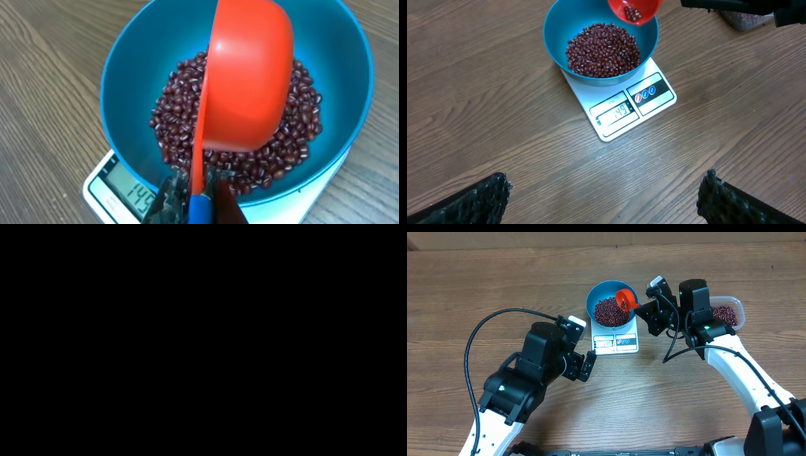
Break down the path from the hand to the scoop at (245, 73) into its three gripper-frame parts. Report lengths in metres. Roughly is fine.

0.01 m to the right, 0.02 m up and 0.03 m forward

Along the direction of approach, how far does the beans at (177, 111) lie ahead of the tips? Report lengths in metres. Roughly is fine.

0.14 m

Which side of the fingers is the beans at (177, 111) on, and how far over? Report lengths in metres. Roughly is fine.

0.02 m to the left

